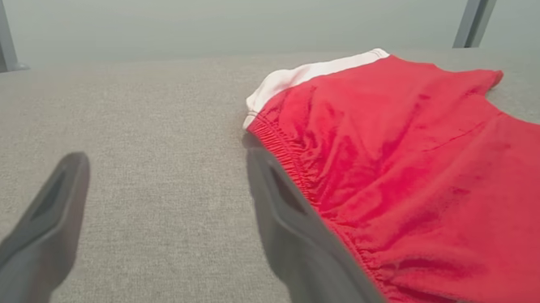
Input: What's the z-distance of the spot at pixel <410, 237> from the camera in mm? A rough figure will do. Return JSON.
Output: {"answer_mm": 266}
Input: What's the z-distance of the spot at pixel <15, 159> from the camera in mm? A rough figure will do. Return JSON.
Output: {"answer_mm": 316}
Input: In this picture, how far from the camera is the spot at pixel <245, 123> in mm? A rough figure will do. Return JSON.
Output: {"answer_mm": 370}
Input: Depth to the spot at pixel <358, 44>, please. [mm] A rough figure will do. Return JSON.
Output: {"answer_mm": 916}
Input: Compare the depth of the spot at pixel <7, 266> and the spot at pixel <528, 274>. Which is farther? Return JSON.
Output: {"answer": "spot at pixel <528, 274>"}
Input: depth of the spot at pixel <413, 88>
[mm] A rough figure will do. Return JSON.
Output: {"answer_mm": 433}
